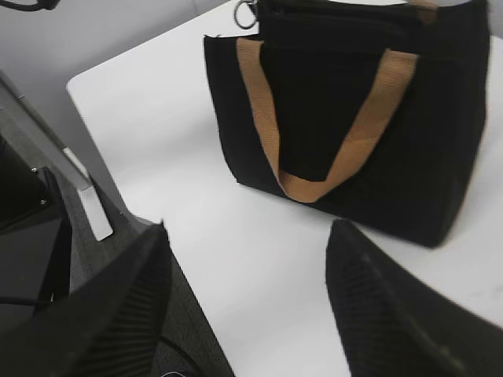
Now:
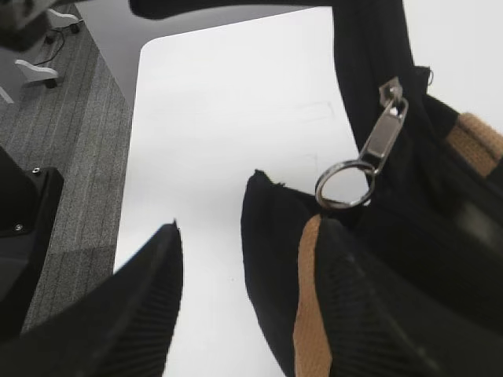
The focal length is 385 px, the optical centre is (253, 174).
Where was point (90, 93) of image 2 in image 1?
hidden
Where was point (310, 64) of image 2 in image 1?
hidden
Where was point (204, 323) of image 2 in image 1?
[215, 195]
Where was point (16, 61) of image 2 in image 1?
out of view
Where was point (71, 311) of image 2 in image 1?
on the gripper
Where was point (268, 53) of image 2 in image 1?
[187, 53]
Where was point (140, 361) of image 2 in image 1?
on the gripper
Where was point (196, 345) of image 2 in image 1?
[215, 206]
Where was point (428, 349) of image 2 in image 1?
on the gripper
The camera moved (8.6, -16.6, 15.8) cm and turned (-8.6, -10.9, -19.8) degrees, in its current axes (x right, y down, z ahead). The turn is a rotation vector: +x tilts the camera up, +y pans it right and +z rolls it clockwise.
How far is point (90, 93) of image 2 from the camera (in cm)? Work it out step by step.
In image 1: hidden, so can't triangulate
Depth by eye ~ 154.3 cm
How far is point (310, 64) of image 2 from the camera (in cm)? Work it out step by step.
In image 1: hidden, so can't triangulate
Depth by eye ~ 46.4 cm
